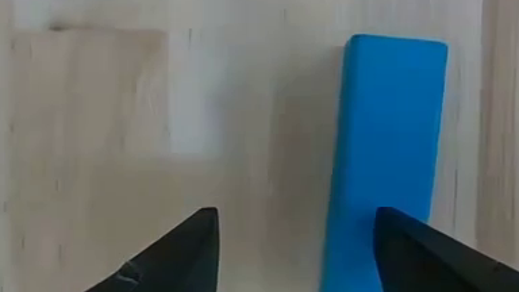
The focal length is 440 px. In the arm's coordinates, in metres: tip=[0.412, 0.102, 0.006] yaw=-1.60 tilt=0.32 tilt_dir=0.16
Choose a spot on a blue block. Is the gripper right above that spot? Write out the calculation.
Blue block: at (383, 179)
Going straight down, the gripper lands at: (306, 218)
Gap right in the image ≈ 0.018 m
Gap up in the image ≈ 0.013 m
Image right, in the arm's axes = (cos(yaw), sin(yaw)) = (cos(-1.60), sin(-1.60)) = (-0.029, -1.000)
Image up, in the arm's axes = (-sin(yaw), cos(yaw)) = (1.000, -0.029)
Move = gap right × image right + gap up × image up = 0.018 × (-0.029, -1.000) + 0.013 × (1.000, -0.029) = (0.012, -0.018) m
Goal = tip + move = (0.412, 0.102) + (0.012, -0.018) = (0.424, 0.084) m
Distance to move = √(0.012² + (-0.018)²) = 0.022 m
Lined up (within 0.02 m)? 0.022 ≥ 0.02, so no
